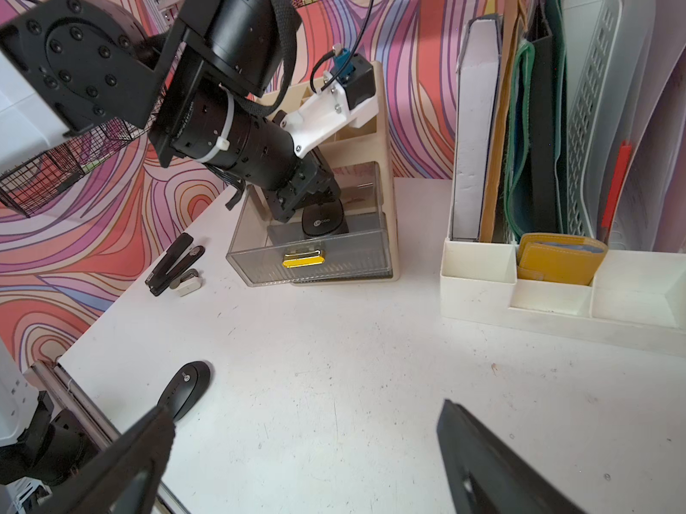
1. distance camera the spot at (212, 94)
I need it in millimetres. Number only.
208
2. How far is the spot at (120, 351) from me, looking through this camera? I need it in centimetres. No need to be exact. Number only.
55
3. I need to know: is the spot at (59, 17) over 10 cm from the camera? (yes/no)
yes
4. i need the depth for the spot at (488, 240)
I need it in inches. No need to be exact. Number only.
18
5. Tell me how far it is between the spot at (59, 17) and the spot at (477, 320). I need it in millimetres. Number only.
519
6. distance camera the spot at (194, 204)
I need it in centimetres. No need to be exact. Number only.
86
